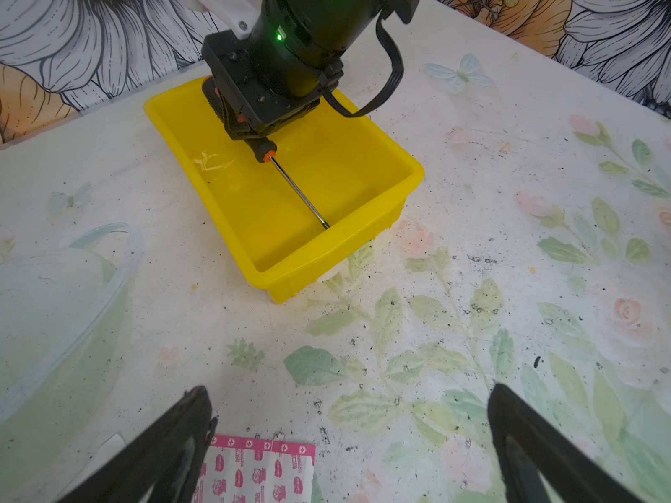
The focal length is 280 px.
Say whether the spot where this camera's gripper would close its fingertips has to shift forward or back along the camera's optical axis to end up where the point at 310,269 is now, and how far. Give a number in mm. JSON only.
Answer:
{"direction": "forward", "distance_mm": 146}

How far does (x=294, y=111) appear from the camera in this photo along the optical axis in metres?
0.233

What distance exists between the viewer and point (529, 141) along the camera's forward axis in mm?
378

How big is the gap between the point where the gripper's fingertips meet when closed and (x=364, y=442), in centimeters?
16.2

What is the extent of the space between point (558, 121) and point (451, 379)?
397 mm

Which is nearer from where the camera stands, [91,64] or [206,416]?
[206,416]

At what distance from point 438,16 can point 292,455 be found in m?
0.706

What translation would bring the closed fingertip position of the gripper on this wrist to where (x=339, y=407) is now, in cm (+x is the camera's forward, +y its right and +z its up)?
(14.3, -0.2, -7.2)

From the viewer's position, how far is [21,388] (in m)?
0.253

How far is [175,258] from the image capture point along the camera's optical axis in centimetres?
30.5

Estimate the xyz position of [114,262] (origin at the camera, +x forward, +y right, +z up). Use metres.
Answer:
(0.304, -0.224, -0.010)

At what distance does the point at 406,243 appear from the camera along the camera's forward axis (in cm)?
30.7

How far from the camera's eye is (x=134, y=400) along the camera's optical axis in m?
0.246

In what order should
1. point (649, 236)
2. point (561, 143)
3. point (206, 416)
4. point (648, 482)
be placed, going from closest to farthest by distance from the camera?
point (206, 416) → point (648, 482) → point (649, 236) → point (561, 143)

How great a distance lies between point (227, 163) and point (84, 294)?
0.192 meters

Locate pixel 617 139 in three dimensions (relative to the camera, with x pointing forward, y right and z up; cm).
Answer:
(37.6, 40.7, 15.0)

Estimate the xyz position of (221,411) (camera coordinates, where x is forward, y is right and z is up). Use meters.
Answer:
(0.241, -0.092, -0.122)

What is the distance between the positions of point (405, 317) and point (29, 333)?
0.341 m

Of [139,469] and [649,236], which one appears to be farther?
[649,236]

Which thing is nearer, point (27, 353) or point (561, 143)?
point (27, 353)

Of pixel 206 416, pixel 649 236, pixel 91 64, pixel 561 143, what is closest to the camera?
pixel 206 416

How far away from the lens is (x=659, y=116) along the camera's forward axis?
39.6cm

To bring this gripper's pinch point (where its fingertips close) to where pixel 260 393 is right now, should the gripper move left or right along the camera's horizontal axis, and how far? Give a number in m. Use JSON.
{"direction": "left", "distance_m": 0.068}

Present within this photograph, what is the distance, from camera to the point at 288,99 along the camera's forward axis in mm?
228

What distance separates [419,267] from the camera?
0.294 metres

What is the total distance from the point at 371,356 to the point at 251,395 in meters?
0.106

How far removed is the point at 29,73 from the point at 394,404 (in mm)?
564
